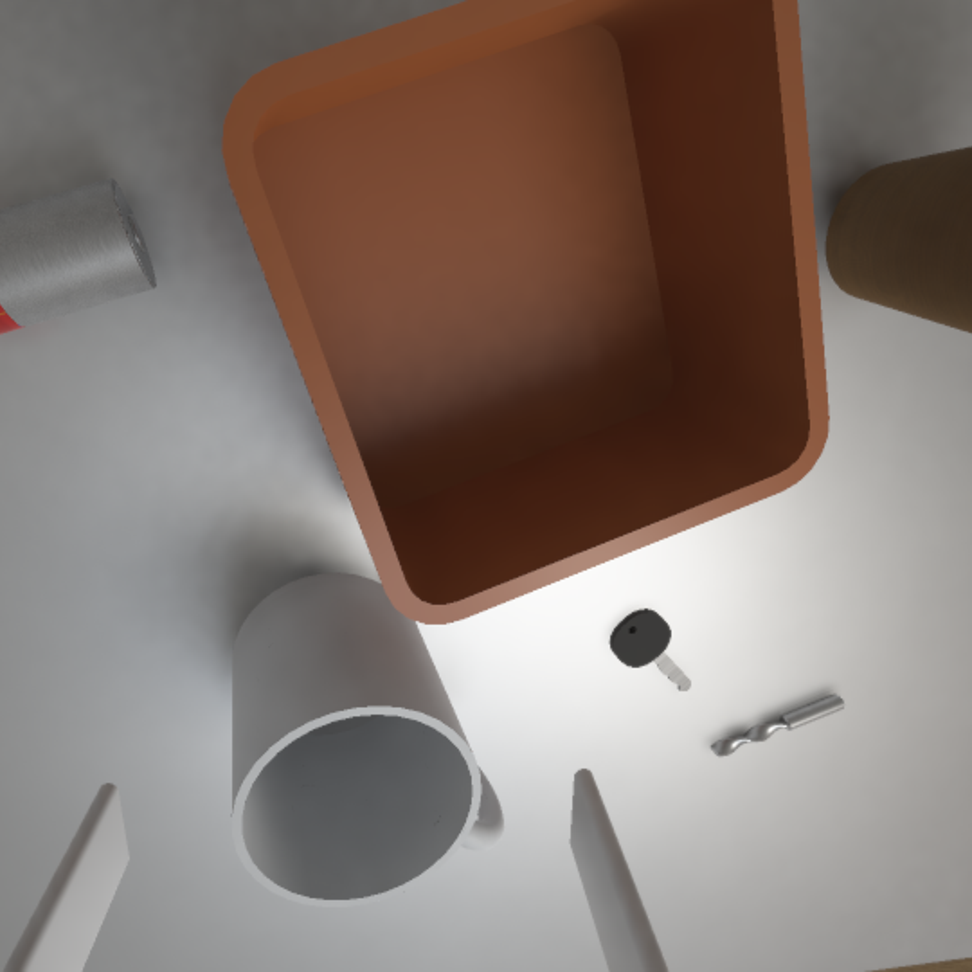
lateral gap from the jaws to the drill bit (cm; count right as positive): 20.7
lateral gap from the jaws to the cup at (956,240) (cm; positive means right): 18.7
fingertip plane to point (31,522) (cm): 13.4
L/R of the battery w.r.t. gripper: left
